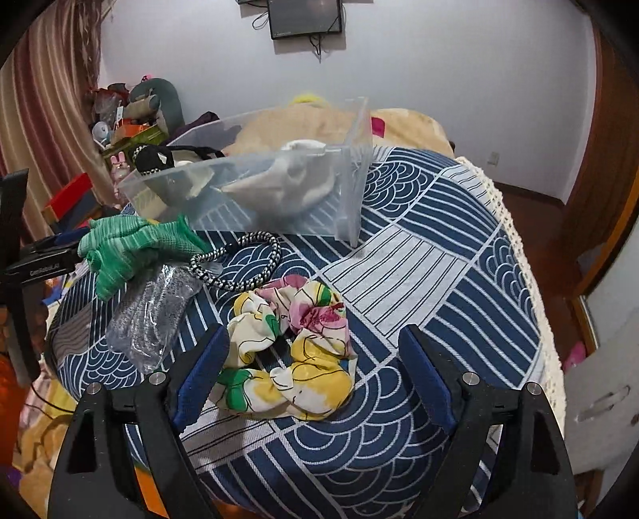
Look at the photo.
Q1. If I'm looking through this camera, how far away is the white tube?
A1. not in frame

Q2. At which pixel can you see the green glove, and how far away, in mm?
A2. (128,247), 132 mm

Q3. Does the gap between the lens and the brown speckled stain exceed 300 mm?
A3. not found

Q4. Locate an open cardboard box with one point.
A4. can't see any open cardboard box

